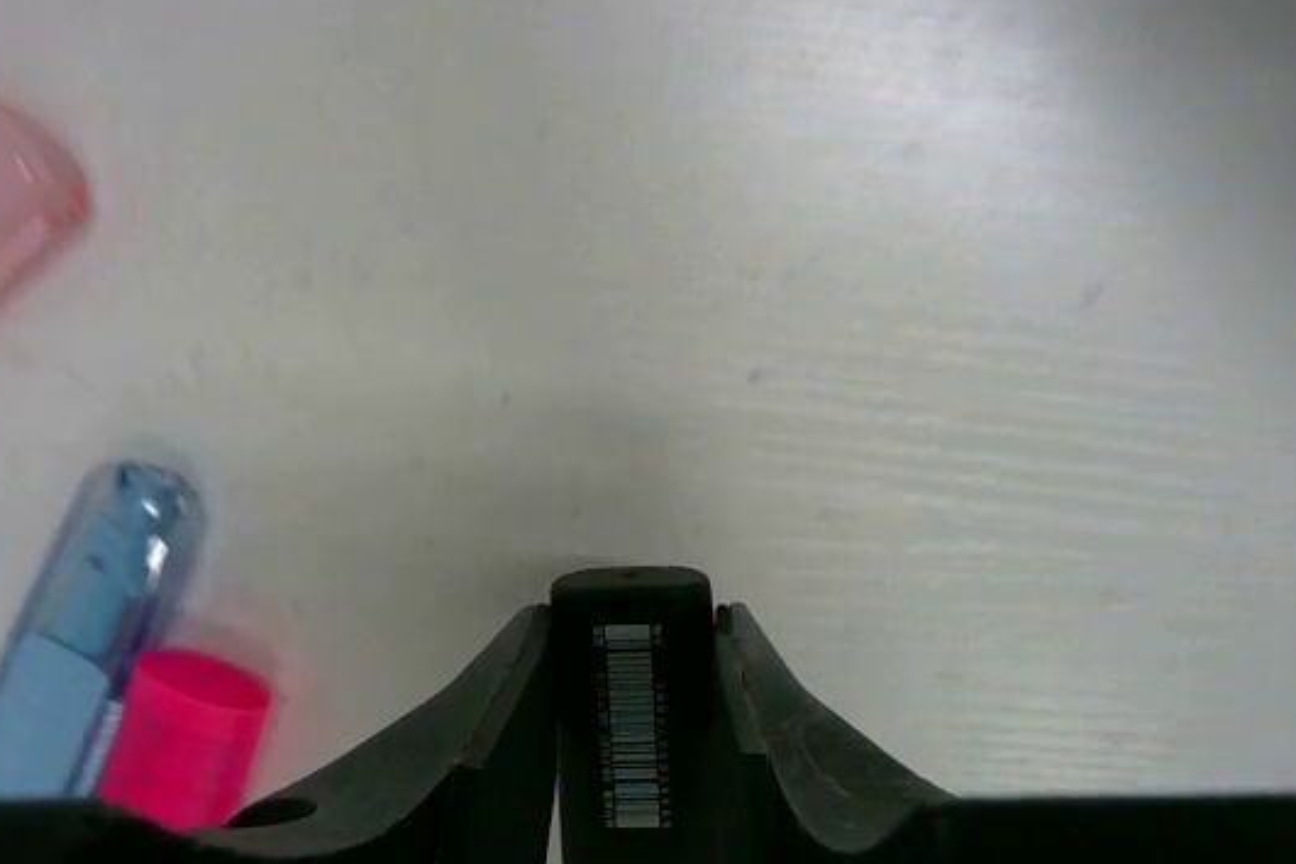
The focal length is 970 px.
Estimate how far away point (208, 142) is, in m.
0.17
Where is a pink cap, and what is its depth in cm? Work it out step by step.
Location: (184, 752)
Endpoints: (120, 720), (253, 760)
Size in pixels = sqrt((253 - 120)**2 + (760 - 720)**2) = 139 px
Real size ~ 2.6 cm
Depth = focal length * real size / size in pixels = 970 * 2.6 / 139 = 18.1 cm
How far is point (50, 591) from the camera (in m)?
0.18
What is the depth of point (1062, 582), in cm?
18.3
